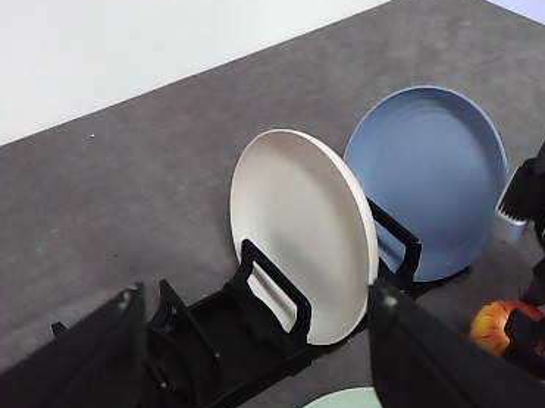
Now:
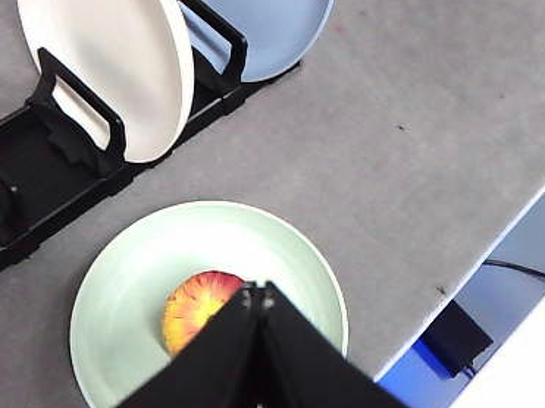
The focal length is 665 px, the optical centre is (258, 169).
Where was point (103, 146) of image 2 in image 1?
[287, 328]
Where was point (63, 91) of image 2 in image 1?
[257, 279]
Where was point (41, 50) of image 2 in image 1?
[245, 241]
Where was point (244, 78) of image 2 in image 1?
[416, 278]
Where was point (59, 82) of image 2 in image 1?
[255, 270]
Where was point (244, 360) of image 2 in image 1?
on the gripper
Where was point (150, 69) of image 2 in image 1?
[338, 262]
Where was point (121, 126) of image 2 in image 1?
[308, 309]
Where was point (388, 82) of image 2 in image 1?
out of view
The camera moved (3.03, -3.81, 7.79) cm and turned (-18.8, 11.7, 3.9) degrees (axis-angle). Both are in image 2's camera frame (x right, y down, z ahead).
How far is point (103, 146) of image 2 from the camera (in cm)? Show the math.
In image 1: (287, 328)
Lens distortion: small
With the camera's turn undone = (287, 328) rotated by (18.8, -11.7, -3.9) degrees = (153, 109)
Shift in x = 153 - 103 = 50 px
Pixels from centre = 153 - 258 = -105 px
Depth = (focal length × move right - pixels from centre × move ahead) / shift = (665 × 3.03 - (-105) × 7.79) / 50 = (2014.95 - (-817.95)) / 50 = 2832.9 / 50 = 56.7 cm
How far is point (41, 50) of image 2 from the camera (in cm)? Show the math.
In image 1: (245, 241)
Lens distortion: small
With the camera's turn undone = (245, 241) rotated by (18.8, -11.7, -3.9) degrees = (101, 24)
Shift in x = 101 - 41 = 60 px
Pixels from centre = 101 - 258 = -157 px
Depth = (focal length × move right - pixels from centre × move ahead) / shift = (665 × 3.03 - (-157) × 7.79) / 60 = (2014.95 - (-1223.03)) / 60 = 3237.98 / 60 = 54.0 cm
